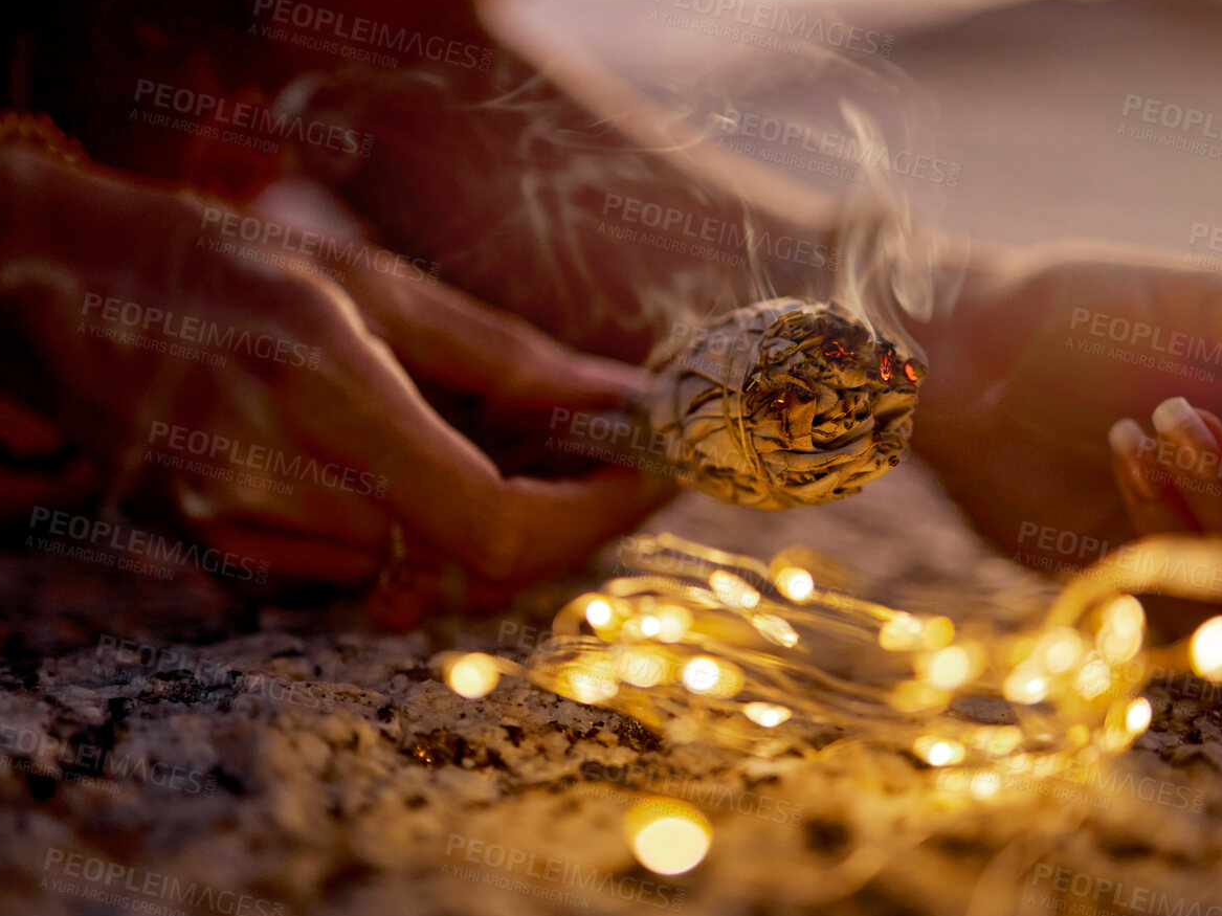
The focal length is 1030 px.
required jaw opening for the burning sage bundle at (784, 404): 4 centimetres
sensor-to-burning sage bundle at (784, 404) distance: 18 centimetres
